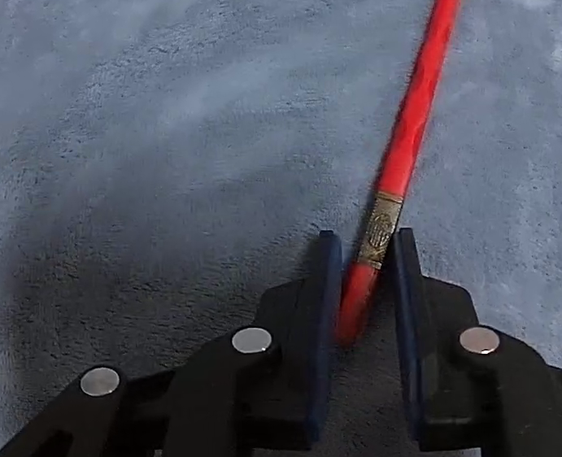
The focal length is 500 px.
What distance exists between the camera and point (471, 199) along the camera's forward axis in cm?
13.3

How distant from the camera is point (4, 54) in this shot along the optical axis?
5.23 inches

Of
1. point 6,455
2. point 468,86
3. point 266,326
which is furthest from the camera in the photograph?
point 468,86

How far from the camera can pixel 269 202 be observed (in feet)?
0.428

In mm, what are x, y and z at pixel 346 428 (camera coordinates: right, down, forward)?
(15, 53, 122)

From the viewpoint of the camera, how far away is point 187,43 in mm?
136

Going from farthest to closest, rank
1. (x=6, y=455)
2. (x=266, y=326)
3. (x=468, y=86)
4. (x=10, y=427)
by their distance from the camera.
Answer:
(x=468, y=86) > (x=10, y=427) > (x=266, y=326) > (x=6, y=455)

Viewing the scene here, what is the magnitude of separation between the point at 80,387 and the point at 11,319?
5.9 centimetres

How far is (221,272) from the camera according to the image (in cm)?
12.7

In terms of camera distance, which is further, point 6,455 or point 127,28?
point 127,28

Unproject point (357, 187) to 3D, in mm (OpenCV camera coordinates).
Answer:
(20, -11, 132)

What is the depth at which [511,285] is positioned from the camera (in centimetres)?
12.9

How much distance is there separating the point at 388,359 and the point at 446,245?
3.5cm

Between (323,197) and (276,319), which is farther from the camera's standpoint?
(323,197)

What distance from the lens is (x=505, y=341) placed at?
7.9cm

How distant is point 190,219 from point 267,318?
0.043 meters

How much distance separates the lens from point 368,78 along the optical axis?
0.137 metres

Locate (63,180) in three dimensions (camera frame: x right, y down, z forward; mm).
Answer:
(-60, -10, 128)

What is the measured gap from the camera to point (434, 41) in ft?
0.459

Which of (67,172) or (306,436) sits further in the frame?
(67,172)

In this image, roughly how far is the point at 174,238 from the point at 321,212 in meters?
0.039

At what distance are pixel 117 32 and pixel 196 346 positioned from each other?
91 millimetres

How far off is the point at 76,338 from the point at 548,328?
0.128 m
